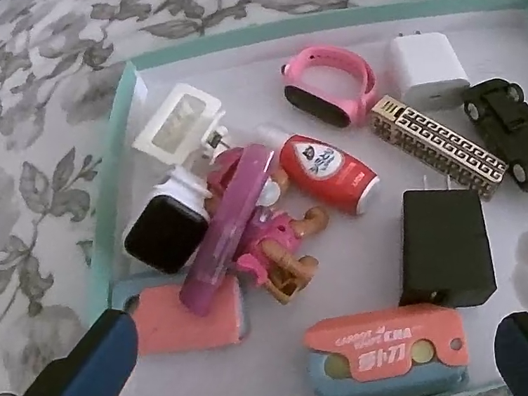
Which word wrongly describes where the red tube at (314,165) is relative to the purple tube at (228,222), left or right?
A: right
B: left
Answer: B: left
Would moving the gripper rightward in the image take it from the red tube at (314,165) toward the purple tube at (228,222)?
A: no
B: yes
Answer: A: no
